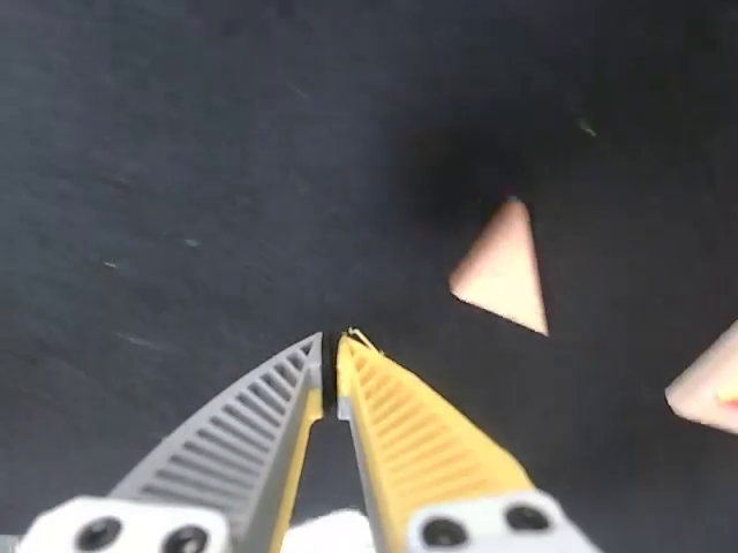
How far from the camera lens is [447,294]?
0.553 ft

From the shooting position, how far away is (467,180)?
144 mm

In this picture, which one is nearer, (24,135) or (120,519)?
(120,519)

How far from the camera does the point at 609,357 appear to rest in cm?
18.8

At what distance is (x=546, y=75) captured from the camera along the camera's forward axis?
0.127m

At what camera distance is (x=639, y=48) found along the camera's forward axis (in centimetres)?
12.4

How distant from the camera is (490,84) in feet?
0.421

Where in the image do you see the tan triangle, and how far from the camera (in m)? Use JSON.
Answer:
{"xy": [502, 270], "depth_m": 0.160}

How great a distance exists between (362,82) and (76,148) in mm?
76

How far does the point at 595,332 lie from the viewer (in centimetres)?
18.0

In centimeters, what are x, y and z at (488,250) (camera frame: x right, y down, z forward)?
(4.0, -0.6, 15.7)

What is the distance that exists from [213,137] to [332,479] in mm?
161

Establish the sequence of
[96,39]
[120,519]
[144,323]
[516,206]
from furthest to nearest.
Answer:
1. [144,323]
2. [516,206]
3. [96,39]
4. [120,519]

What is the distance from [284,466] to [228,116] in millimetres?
85

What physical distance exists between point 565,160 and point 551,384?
0.092 meters

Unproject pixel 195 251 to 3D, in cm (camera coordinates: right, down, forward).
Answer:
(-4.8, -0.5, 15.6)

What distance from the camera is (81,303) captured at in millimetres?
167

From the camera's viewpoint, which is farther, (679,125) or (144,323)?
(144,323)
